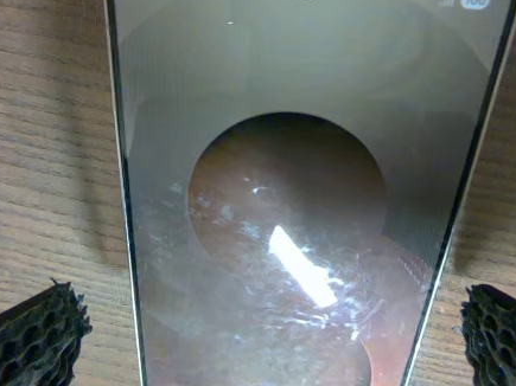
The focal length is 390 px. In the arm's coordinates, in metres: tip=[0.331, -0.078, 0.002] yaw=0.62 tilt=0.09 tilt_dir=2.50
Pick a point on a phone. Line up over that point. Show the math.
Phone: at (307, 71)
Spot straight below the gripper: (262, 289)
Error right in the picture ≈ 0.009 m
Error up in the picture ≈ 0.057 m
Picture right, in the arm's axes = (cos(yaw), sin(yaw)) = (cos(0.62), sin(0.62)) = (0.814, 0.581)
Picture up, in the arm's axes = (-sin(yaw), cos(yaw)) = (-0.581, 0.814)
Move = error right × picture right + error up × picture up = 0.009 × (0.814, 0.581) + 0.057 × (-0.581, 0.814) = (-0.026, 0.052) m
Target = tip + move = (0.331, -0.078) + (-0.026, 0.052) = (0.305, -0.026) m
Distance to move = √((-0.026)² + 0.052²) = 0.058 m
Lined up before the move (within 0.02 m)? 0.058 ≥ 0.02, so no
